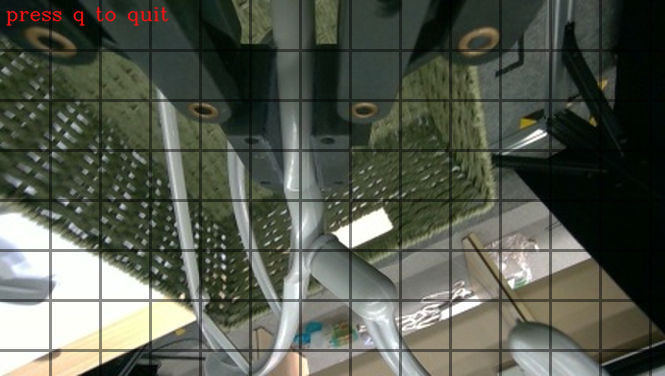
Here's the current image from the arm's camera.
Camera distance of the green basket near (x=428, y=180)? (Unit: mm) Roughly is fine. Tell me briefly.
311mm or so.
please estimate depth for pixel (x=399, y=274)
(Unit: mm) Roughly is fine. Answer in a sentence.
It's roughly 1824mm from the lens.
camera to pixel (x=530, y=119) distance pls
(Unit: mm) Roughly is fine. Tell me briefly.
1217mm from the camera.
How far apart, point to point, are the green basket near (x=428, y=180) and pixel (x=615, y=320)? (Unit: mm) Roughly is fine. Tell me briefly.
Best guess: 1351mm.
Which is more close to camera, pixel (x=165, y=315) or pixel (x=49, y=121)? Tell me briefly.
Pixel (x=49, y=121), it seems.
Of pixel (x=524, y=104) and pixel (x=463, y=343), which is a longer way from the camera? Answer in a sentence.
The more distant is pixel (x=463, y=343).
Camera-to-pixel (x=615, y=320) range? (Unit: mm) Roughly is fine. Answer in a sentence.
It's about 1189mm away.
